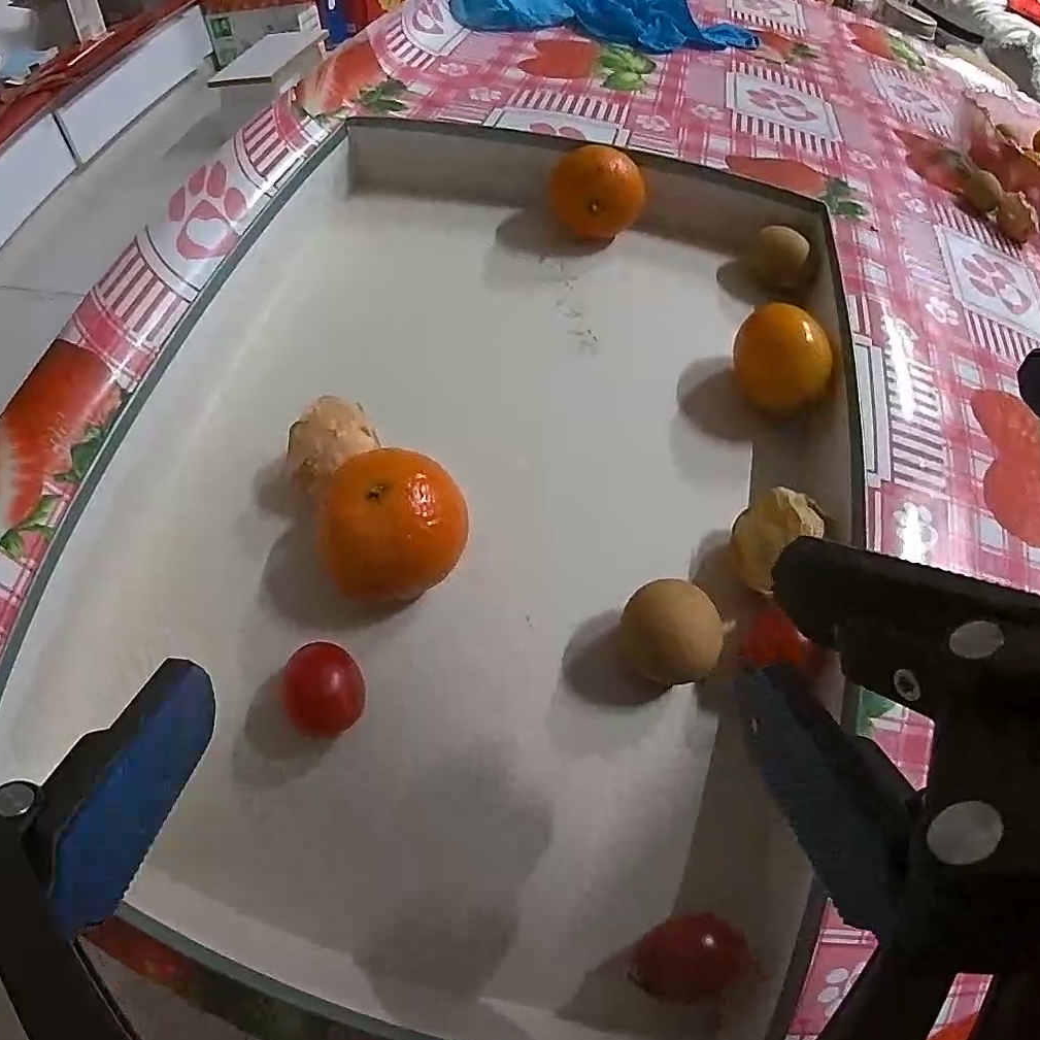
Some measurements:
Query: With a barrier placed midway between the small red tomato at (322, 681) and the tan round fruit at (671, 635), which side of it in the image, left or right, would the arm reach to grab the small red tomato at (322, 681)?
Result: left
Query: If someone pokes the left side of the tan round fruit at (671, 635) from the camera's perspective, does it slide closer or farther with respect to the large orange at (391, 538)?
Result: farther
